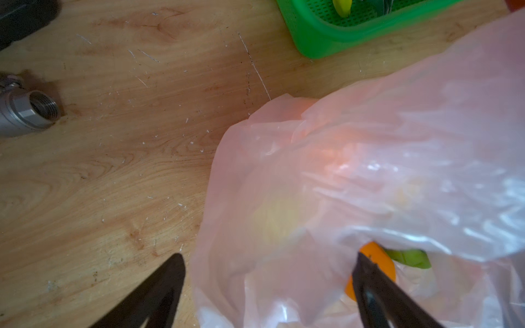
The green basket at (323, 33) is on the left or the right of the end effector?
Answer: Right.
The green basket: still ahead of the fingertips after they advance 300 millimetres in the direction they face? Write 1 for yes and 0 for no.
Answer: 0
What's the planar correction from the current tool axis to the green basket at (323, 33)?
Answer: Right 66 millimetres, up 113 millimetres.
